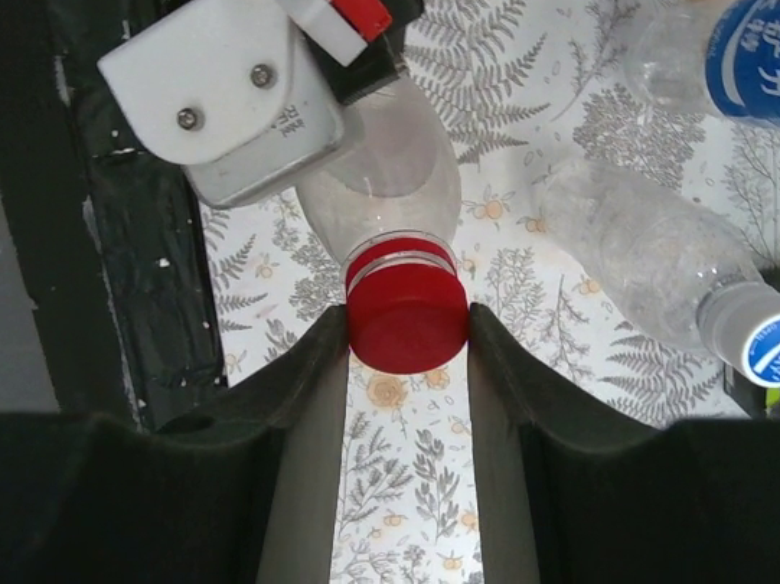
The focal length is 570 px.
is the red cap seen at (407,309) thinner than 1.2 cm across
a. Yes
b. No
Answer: b
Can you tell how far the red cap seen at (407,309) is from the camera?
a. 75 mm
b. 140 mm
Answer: b
